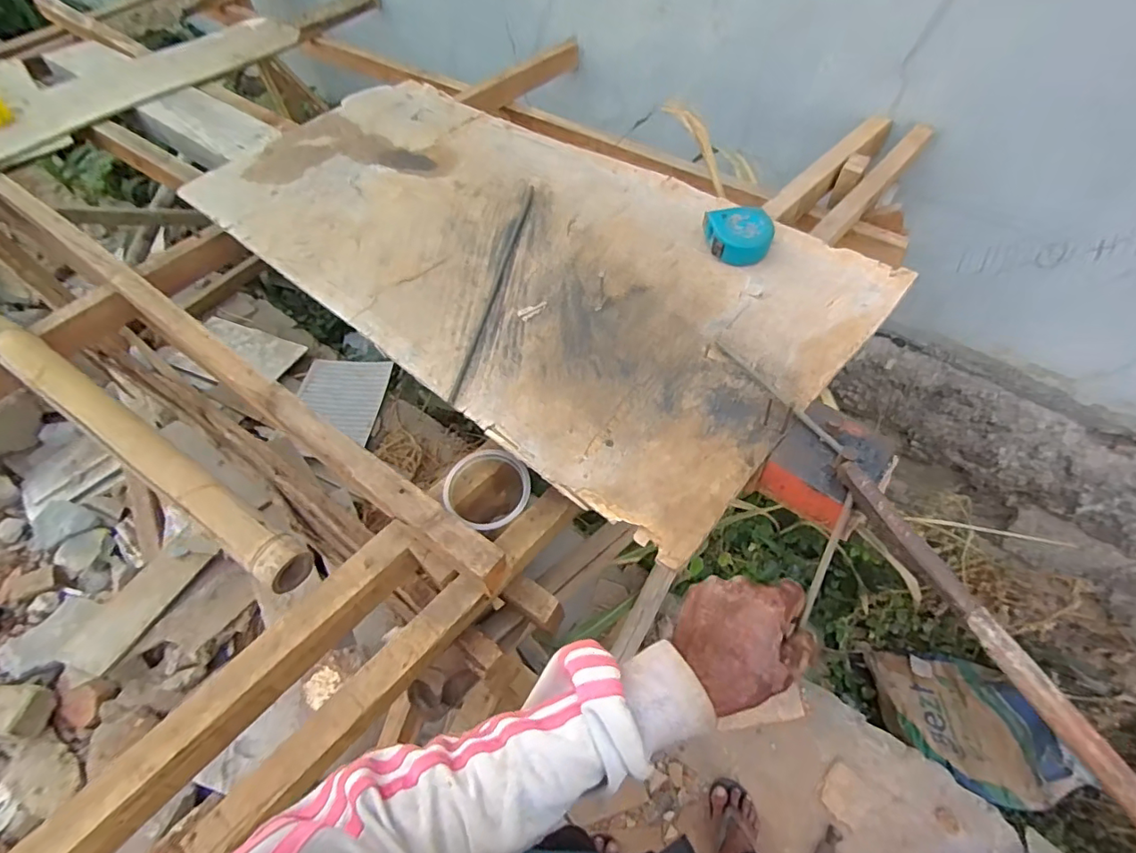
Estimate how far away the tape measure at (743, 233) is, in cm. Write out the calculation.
Opposite edges: (703, 232), (774, 232)
Real size ≈ 9.5 cm
Size in the image = 774 − 703 = 71 px
Focal length ≈ 540 px
Distance from the camera = focal length × real size ÷ size in the image = 540 × 9.5 ÷ 71 = 72.3 cm
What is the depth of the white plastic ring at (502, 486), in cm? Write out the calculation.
Opposite edges: (441, 491), (531, 491)
Real size ≈ 9.6 cm
Size in the image = 531 − 441 = 90 px
Distance from the camera = focal length × real size ÷ size in the image = 540 × 9.6 ÷ 90 = 57.6 cm
